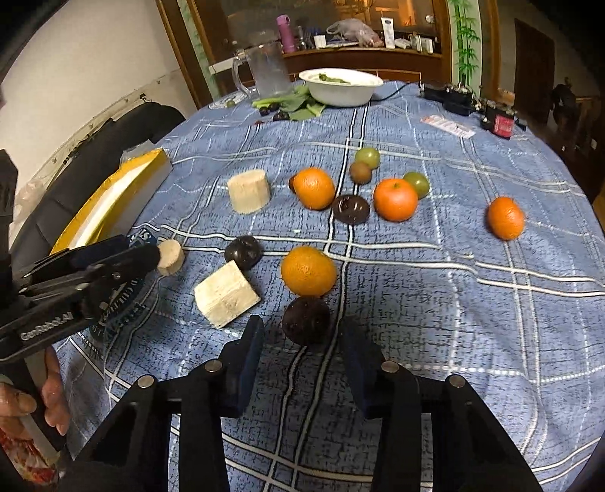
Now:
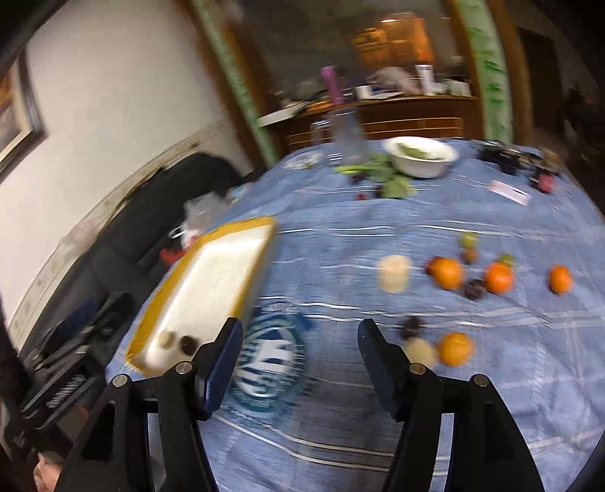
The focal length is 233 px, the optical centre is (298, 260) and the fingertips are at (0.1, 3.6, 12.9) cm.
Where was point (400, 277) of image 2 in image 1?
[248, 193]
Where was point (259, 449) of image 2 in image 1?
[94, 381]
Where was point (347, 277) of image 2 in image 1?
[204, 199]
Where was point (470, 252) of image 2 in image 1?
[363, 170]
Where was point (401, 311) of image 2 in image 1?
[243, 234]
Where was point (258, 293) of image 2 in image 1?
[132, 222]
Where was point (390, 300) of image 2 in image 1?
[237, 221]
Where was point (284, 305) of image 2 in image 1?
[143, 232]
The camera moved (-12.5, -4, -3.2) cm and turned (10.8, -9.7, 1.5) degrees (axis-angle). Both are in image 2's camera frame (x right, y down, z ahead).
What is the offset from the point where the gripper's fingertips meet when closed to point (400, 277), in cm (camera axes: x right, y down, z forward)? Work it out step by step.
Match in image 1: (248, 193)
Lens distortion: too large to triangulate
Depth ≈ 24.2 cm
Right of the camera ≈ 11.3 cm
Down from the camera ≈ 1.9 cm
From the fingertips = (right, down, depth) - fingertips = (11.3, 1.9, 24.2) - (0.1, 3.6, 12.9) = (11.2, -1.7, 11.3) cm
Would closing now pinch that exact spot? no
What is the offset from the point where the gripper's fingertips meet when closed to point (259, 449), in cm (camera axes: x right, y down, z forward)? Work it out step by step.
Match in image 1: (94, 381)
Lens distortion: too large to triangulate
Depth ≈ 16.5 cm
Right of the camera ≈ -3.7 cm
Down from the camera ≈ 18.0 cm
From the fingertips = (right, down, depth) - fingertips = (-3.7, 18.0, 16.5) - (0.1, 3.6, 12.9) = (-3.8, 14.4, 3.6) cm
Would closing now pinch that exact spot? no
